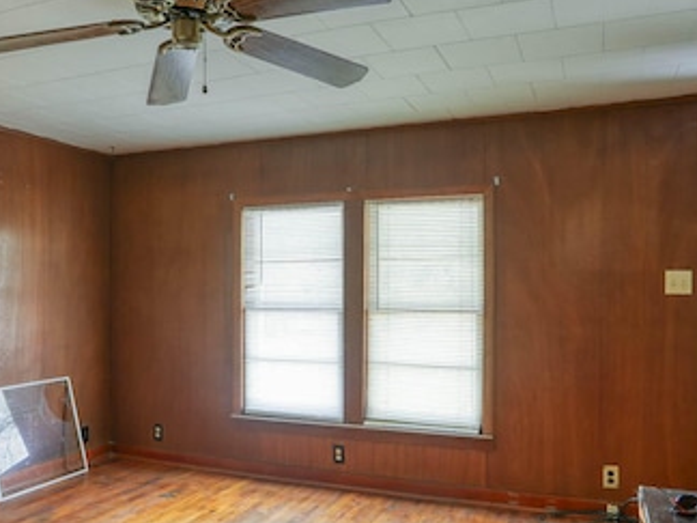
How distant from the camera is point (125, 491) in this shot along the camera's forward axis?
4273 mm

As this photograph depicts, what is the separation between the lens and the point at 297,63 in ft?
7.70

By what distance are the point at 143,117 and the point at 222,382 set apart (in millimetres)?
1989

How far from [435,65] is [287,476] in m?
2.96

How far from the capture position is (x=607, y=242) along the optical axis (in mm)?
3929

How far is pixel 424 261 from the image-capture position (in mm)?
4316

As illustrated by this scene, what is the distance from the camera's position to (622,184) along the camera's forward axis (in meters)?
3.90

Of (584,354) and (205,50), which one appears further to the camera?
(584,354)

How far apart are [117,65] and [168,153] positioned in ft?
6.44

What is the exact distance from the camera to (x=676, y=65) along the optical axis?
3.25m

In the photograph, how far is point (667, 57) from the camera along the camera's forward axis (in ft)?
10.2

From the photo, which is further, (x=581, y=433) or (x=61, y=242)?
(x=61, y=242)

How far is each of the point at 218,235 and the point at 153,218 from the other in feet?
2.02

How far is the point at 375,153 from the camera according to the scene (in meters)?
4.43

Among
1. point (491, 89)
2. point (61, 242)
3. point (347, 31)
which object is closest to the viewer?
point (347, 31)

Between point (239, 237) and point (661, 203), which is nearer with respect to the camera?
point (661, 203)

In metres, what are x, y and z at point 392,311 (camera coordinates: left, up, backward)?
(-0.29, -0.34, -4.37)

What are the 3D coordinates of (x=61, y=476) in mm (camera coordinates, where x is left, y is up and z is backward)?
(2072, -1550, -4524)

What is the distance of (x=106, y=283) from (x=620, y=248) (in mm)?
3804

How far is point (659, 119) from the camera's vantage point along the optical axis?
3.84 metres

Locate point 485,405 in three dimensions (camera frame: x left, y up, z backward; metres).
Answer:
(-0.85, -0.91, -4.11)

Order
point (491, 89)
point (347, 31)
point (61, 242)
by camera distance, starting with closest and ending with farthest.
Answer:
point (347, 31), point (491, 89), point (61, 242)

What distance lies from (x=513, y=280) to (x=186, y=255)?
2442 mm
